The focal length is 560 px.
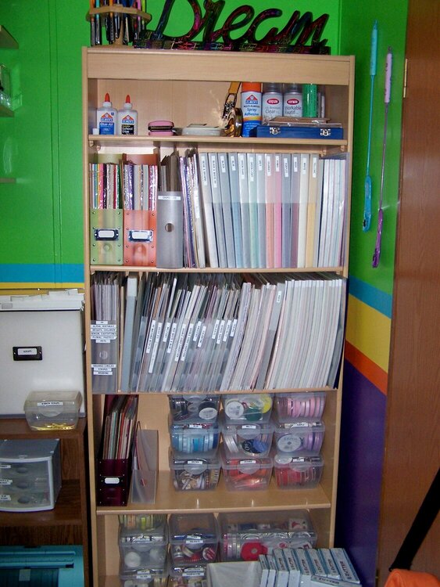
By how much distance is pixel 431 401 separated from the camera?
144cm

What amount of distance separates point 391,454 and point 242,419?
0.65 meters

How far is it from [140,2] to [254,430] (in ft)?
5.54

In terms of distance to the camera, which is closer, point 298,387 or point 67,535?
point 298,387

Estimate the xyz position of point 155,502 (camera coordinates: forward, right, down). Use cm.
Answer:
(217, -25, 80)

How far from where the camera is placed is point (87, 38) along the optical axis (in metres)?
2.23

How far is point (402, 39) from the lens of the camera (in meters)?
1.60

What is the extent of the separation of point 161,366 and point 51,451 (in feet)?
1.92

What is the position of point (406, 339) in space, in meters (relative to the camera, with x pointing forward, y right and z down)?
(1.59, 0.52, 0.13)

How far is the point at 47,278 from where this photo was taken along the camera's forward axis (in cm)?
235

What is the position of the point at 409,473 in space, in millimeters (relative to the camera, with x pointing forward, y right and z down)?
(1564, 524, 499)

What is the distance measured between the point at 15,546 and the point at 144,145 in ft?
5.65

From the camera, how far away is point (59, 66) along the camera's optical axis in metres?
2.23

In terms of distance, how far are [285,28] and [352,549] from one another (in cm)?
199

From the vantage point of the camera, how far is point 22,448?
7.22 ft

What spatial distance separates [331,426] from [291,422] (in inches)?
5.9

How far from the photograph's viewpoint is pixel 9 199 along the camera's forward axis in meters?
2.29

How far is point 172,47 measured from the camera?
2.04m

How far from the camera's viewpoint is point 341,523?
225 centimetres
